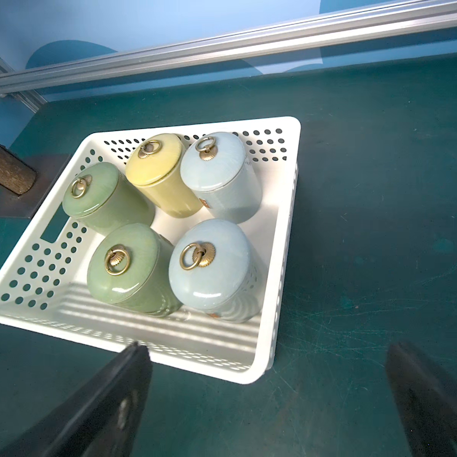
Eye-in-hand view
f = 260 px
- If this image were shown on a transparent display and viewed from its front, is the pale blue canister at (216, 264) to the right or left of the green canister at (130, 259)?
- right
- From the camera's view, which side of the green canister at (130, 259) should you push, right or left, to slide it away from the pale blue canister at (216, 264)?
- right
